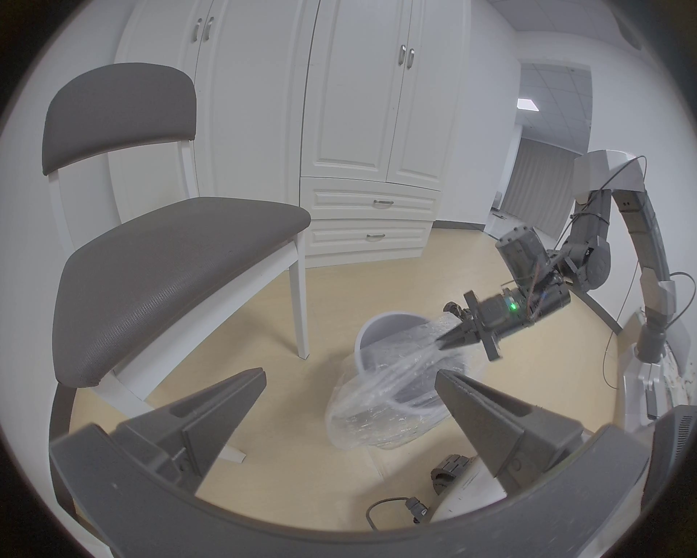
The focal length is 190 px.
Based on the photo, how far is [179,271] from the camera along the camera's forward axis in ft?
0.43

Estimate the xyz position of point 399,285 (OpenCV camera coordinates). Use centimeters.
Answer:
(25.4, 2.9, 92.0)

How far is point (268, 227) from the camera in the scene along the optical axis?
229 millimetres

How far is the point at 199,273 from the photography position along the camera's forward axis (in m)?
0.14

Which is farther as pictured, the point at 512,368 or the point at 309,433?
the point at 512,368

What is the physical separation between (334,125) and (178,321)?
2.604ft

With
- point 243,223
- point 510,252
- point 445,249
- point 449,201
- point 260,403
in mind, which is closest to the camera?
point 510,252

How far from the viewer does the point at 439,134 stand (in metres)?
0.74

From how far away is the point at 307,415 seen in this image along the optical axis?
0.41m

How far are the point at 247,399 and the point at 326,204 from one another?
805 mm

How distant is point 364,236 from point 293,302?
0.64 m

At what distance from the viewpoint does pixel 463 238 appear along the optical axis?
1747mm

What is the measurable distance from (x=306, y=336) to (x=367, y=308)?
329 millimetres

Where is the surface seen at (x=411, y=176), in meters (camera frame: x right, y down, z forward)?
(0.314, -0.518, 0.840)

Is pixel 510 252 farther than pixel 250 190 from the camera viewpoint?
No

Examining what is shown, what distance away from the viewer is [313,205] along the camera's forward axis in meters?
0.76

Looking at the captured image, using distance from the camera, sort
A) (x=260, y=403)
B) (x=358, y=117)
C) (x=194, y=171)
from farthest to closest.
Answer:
(x=358, y=117) > (x=194, y=171) > (x=260, y=403)

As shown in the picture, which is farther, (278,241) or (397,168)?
(397,168)

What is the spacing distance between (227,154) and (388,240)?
861 millimetres

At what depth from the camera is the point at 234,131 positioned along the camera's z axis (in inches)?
19.23

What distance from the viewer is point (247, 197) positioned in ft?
2.13

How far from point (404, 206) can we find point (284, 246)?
0.81 meters

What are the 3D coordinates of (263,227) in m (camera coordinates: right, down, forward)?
(-0.111, -0.068, 0.228)
